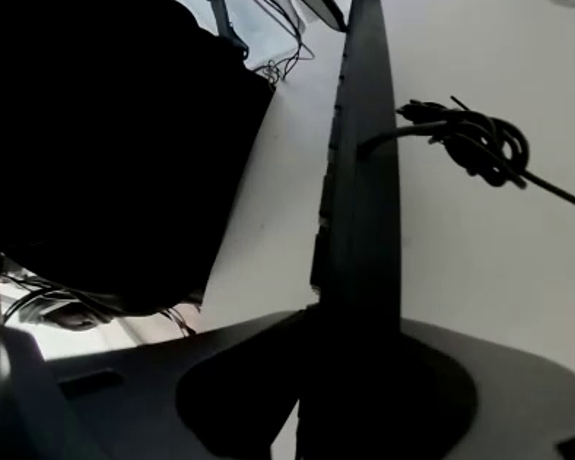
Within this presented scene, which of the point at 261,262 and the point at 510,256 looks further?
the point at 261,262

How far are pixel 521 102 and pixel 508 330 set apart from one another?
19.8cm

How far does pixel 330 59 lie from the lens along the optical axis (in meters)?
0.285

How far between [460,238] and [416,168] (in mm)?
70

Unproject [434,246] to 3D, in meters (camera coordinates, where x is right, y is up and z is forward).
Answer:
(0.105, -0.014, 0.137)

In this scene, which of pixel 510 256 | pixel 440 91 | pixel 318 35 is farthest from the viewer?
pixel 318 35

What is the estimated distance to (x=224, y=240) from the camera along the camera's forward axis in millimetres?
278

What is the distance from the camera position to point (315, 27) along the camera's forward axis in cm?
36.6

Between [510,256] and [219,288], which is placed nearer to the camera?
[510,256]

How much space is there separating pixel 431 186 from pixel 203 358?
180mm

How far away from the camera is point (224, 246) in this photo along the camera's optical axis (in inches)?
10.80

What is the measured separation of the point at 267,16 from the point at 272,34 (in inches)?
7.02

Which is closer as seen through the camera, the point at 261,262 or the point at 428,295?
the point at 428,295

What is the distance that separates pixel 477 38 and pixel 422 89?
12.7 cm

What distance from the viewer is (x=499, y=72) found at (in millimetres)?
126

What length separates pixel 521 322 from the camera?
0.087 metres

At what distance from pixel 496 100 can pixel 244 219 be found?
0.300 metres

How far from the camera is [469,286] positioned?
115 mm

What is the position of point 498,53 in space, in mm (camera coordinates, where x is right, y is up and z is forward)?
(229, 198, 128)

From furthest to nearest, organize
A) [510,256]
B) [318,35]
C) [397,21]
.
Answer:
[318,35]
[397,21]
[510,256]

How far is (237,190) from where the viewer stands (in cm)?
29.6

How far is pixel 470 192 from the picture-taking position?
0.128 meters

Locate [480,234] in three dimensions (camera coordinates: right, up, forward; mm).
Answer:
(133, -7, 118)
